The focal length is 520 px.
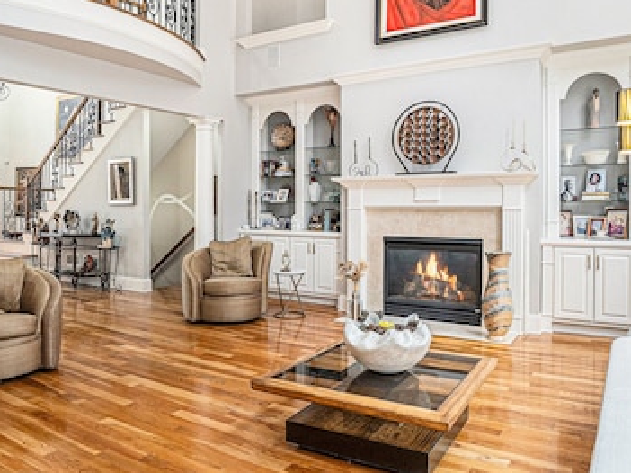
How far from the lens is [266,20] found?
7.58 meters

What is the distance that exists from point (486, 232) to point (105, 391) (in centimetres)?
391

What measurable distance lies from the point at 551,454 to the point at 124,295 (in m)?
6.31

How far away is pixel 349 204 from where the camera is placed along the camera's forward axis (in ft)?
20.5

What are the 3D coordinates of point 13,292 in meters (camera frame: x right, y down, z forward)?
(-2.43, 0.44, 4.21)

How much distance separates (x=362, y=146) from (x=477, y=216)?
160cm

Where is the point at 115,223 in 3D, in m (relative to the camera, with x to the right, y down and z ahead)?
(-3.20, -0.22, 8.36)

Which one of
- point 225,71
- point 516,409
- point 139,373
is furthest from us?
point 225,71

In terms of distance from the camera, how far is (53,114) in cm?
1167

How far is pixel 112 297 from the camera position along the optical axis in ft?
24.6

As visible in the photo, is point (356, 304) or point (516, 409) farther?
point (356, 304)

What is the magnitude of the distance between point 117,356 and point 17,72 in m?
2.74

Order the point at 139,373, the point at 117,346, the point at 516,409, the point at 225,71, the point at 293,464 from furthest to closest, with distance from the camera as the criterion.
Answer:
the point at 225,71, the point at 117,346, the point at 139,373, the point at 516,409, the point at 293,464

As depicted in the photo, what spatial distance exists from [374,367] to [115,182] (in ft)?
21.7

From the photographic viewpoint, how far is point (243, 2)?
23.9 feet

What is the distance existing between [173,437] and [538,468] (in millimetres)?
1905

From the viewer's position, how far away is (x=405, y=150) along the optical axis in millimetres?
5925

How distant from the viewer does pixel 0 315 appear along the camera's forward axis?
12.9 ft

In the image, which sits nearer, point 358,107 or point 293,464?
point 293,464

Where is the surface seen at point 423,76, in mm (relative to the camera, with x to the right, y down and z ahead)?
(1225, -1827, 5855)

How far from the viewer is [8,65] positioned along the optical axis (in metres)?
4.63

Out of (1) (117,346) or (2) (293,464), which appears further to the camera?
(1) (117,346)

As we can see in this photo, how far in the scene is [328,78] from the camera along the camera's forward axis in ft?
21.3
